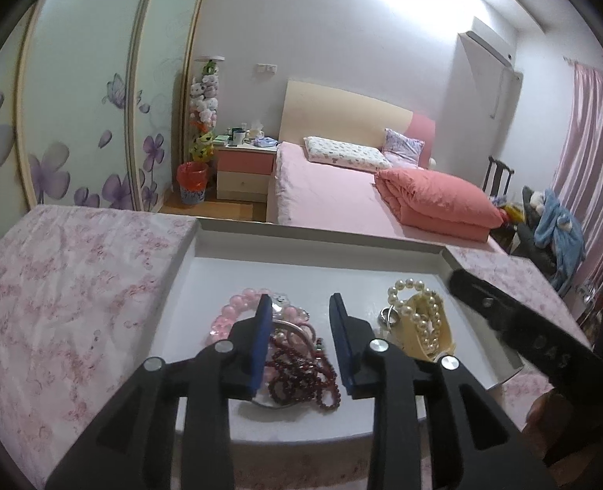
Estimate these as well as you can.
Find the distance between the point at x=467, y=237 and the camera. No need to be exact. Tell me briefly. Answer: The distance from the camera to the point at x=467, y=237 is 112 centimeters.
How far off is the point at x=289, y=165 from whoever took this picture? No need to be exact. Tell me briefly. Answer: Seen from the camera, the point at x=289, y=165 lies at a depth of 146 centimeters.
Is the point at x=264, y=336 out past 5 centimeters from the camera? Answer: yep
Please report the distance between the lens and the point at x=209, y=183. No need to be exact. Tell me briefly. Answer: In this image, the depth of the point at x=209, y=183 is roughly 186 centimeters.
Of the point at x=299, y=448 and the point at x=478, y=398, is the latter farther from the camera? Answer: nope
